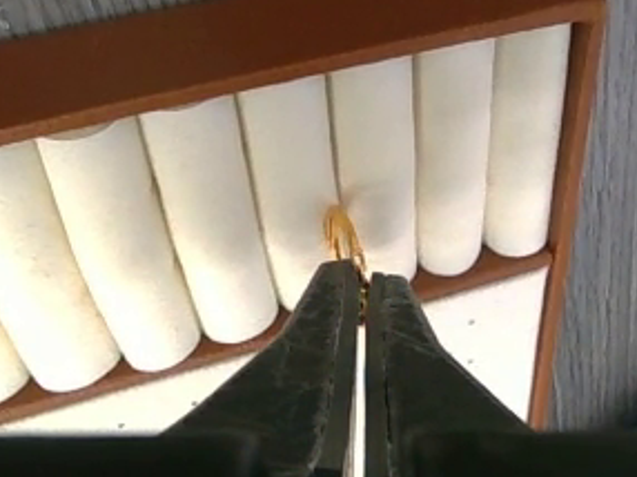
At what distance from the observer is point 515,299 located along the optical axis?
0.18 m

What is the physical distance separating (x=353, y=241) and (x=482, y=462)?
122 millimetres

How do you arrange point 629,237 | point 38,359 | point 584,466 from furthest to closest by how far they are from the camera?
point 629,237
point 38,359
point 584,466

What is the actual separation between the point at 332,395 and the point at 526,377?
12.4 centimetres

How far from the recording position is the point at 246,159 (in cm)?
14.1

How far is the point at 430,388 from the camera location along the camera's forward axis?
0.299 ft

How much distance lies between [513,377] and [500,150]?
0.07 meters

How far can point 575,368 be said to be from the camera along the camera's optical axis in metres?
0.25

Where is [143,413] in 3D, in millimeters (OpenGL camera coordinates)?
(-33, -33, -173)

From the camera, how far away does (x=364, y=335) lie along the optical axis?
0.380 ft

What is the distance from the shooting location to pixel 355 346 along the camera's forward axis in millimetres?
108

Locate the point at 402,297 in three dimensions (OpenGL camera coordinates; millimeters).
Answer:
(12, -8, -126)

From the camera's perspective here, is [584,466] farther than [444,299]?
No

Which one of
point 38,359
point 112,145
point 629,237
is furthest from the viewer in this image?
point 629,237

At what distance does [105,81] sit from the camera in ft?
0.42

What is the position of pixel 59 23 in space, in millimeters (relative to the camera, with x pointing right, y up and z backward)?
(-40, 34, -137)

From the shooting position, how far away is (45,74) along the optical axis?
129 millimetres

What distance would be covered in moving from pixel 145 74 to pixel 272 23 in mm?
21

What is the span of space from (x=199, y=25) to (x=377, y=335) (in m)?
0.06

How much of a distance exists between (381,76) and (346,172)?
0.066ft

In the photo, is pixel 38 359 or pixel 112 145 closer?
pixel 112 145

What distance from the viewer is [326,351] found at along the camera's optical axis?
104 mm
